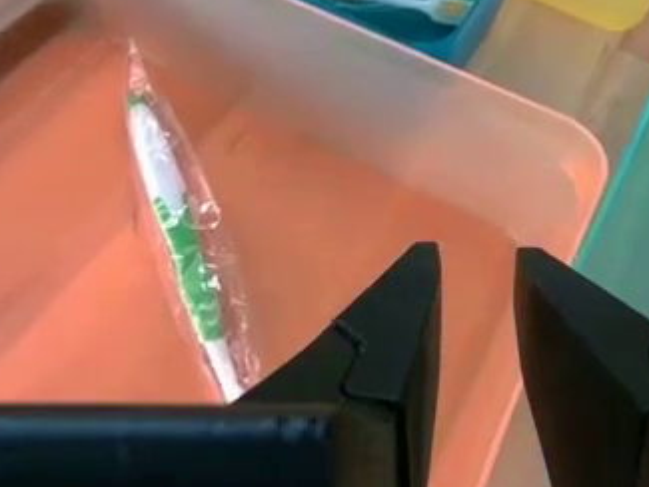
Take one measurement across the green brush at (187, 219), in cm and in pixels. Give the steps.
Real size ≈ 2.4 cm
Endpoints: (159, 229), (220, 209)
Size in pixels = √((220 - 159)² + (229 - 209)²) = 64 px
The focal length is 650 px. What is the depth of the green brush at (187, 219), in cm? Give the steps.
Distance from the camera = focal length · real size / size in pixels = 650 · 2.4 / 64 = 24.4 cm
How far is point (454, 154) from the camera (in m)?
0.257
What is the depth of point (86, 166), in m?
0.267
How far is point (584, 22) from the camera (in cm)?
35.8
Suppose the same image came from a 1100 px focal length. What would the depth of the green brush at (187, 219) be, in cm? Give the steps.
Distance from the camera = focal length · real size / size in pixels = 1100 · 2.4 / 64 = 41.2 cm
